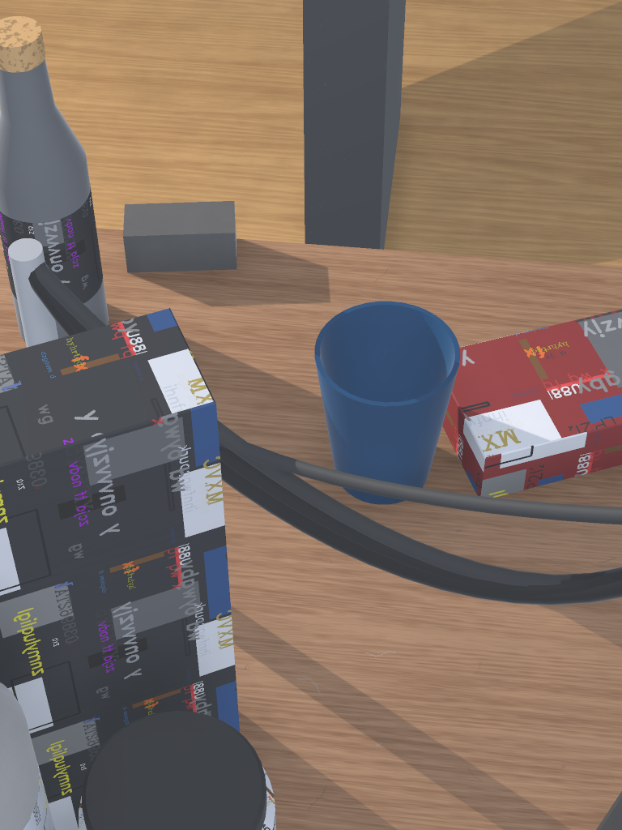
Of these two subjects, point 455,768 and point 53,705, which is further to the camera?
point 455,768

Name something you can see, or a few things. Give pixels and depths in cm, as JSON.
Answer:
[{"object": "bottle", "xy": [44, 172], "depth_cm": 93.8}, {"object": "block", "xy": [180, 237], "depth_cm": 107.5}]

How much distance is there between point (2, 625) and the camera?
26.40 inches

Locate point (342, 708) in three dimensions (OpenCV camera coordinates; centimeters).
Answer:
(1.7, 16.0, 86.7)

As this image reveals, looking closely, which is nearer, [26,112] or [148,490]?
[148,490]

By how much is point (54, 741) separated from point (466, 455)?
33.3cm

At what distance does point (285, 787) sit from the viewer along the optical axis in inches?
32.88

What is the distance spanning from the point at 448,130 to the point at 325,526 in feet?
6.041

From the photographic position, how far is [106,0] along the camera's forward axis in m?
2.774

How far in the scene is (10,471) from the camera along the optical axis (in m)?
0.605

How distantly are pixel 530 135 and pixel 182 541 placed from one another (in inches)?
76.80

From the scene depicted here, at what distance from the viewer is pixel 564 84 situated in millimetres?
2608

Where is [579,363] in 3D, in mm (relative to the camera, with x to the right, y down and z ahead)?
(166, -32, 982)

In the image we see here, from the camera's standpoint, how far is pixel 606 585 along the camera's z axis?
66.4 centimetres

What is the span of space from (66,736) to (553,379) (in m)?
0.387

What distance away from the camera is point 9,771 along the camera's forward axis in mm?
629

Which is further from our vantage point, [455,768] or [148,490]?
[455,768]

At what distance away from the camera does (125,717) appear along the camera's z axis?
0.758 meters
